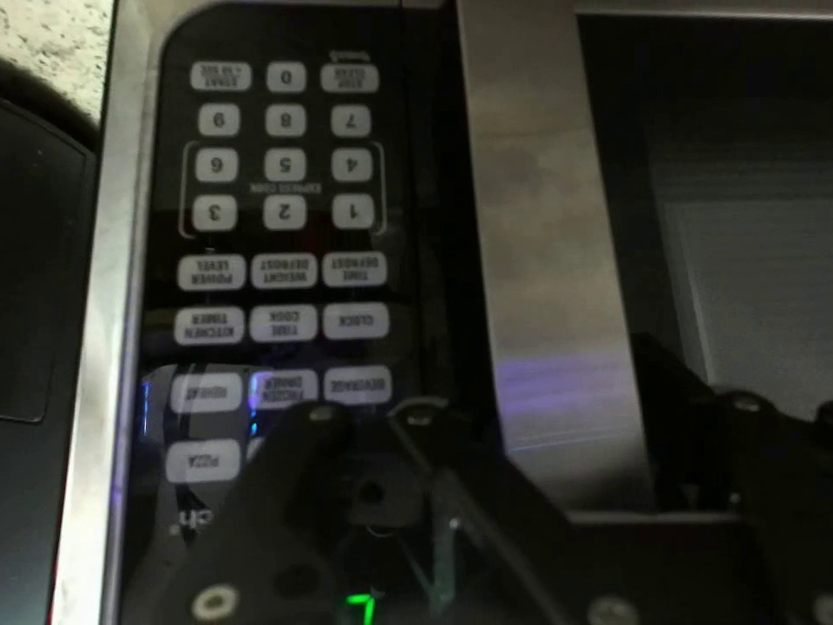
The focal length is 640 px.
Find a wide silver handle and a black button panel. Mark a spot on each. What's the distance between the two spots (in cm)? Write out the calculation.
Wide silver handle: at (536, 173), depth ≈ 14.9 cm
Black button panel: at (285, 235), depth ≈ 17.5 cm
Difference across the image ≈ 6.7 cm
Depth difference = 17.5 − 14.9 = 2.6 cm
Total distance = √(difference across the image² + depth difference²) = √(6.7² + 2.6²) = 7.2 cm
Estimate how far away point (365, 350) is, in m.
0.167
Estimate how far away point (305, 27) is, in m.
0.200
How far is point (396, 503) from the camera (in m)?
0.117
